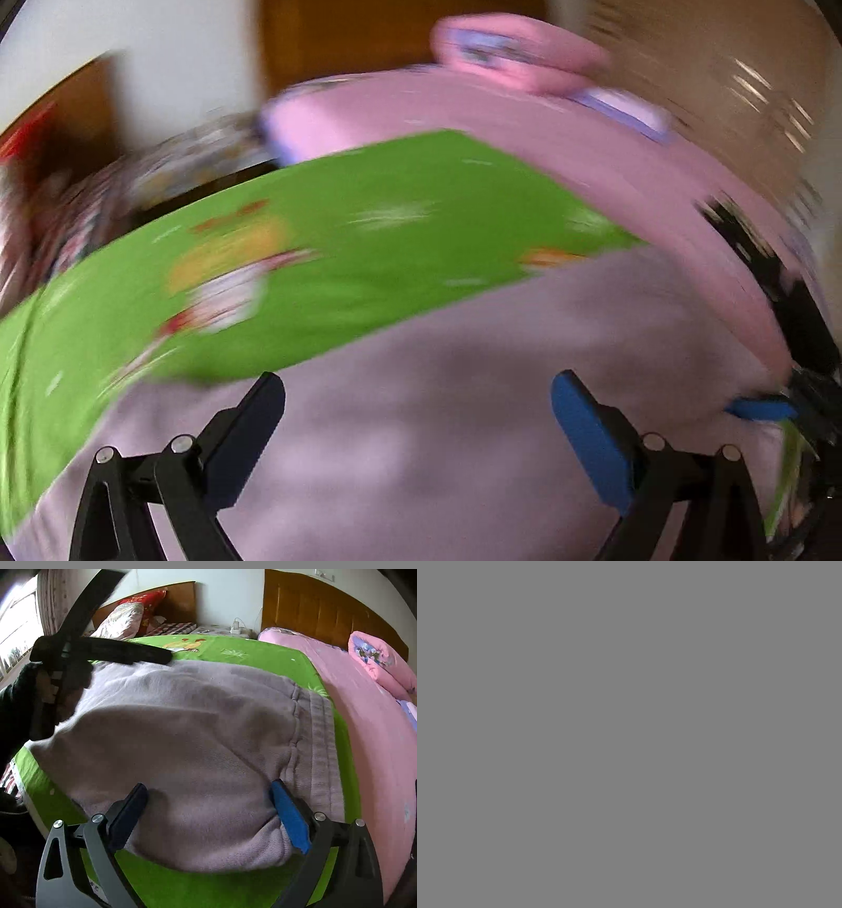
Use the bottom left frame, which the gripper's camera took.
Give me the range from the camera to the ribbed waistband near column 322, row 736. Use inches. Digits only.
Answer: 5.1
Tell me the distance from the viewpoint to the green cartoon sheet near column 261, row 653. Use inches. Digits only.
Answer: 12.8
Give the depth of the spot at pixel column 148, row 720 relative to the camera. Use inches. Digits only.
Answer: 5.6
